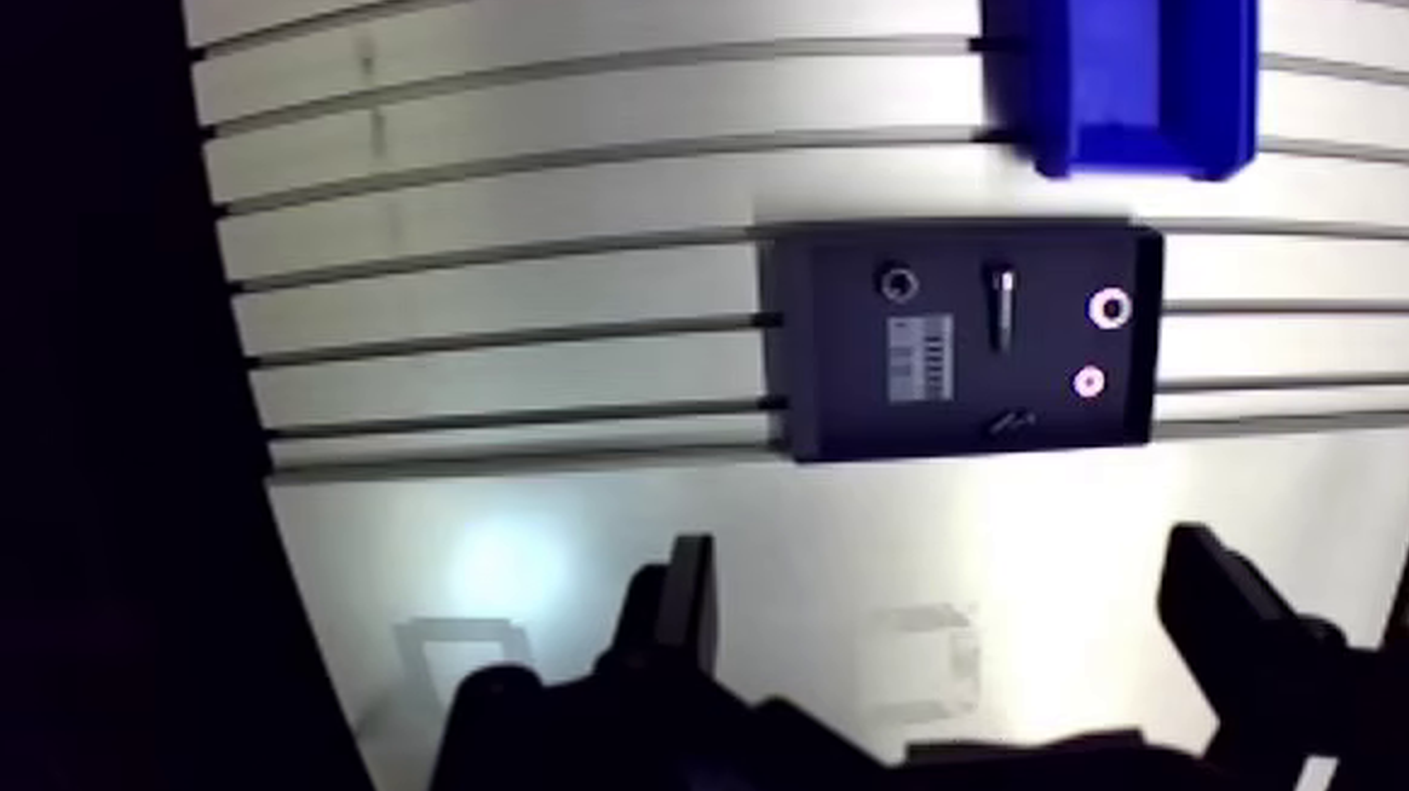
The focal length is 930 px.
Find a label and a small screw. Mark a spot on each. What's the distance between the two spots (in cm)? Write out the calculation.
Label: pixel (916, 364), depth ≈ 51.9 cm
Small screw: pixel (1015, 424), depth ≈ 53.0 cm
Offset across the image ≈ 6.9 cm
Depth offset = 53.0 − 51.9 = 1.1 cm
Distance = √(offset across the image² + depth offset²) = √(6.9² + 1.1²) = 7.0 cm
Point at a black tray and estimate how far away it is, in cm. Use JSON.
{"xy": [824, 417], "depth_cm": 53.1}
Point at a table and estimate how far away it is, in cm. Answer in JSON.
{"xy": [485, 272], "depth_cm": 50.3}
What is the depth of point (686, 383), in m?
0.53
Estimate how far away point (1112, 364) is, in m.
0.52
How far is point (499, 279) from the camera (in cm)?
50.5
